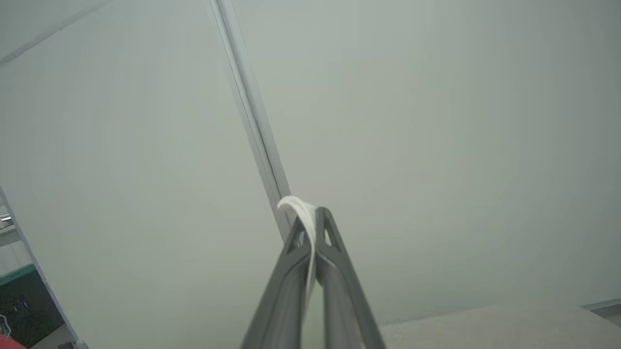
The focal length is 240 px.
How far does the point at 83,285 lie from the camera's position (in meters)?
0.898

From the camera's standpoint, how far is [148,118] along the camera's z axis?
732 mm

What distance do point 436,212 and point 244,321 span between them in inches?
27.43

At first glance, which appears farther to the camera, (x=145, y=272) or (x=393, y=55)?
(x=145, y=272)

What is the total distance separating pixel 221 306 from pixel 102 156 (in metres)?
0.642

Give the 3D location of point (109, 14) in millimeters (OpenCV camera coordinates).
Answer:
(-595, -535, 691)

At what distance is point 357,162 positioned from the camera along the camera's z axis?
65.1 cm

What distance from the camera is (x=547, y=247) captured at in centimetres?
60.0

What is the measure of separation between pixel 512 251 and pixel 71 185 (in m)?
1.406

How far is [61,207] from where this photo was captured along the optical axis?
2.781 ft

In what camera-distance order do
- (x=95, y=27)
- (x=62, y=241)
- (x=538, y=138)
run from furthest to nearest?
(x=62, y=241), (x=95, y=27), (x=538, y=138)

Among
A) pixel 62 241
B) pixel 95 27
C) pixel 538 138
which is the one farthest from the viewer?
pixel 62 241

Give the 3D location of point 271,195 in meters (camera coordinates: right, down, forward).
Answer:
(-0.109, 0.009, 0.716)

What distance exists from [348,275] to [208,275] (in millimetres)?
845

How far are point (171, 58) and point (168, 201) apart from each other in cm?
43.1

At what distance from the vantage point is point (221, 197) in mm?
742

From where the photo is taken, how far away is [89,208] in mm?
828

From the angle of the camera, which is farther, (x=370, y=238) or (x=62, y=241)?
(x=62, y=241)

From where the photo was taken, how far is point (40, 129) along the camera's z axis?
31.68 inches

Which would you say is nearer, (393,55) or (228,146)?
(393,55)

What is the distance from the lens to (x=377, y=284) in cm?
70.4

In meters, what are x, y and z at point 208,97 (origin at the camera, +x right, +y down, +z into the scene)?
(-0.286, -0.273, 0.689)

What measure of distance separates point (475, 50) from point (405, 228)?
1.537 ft
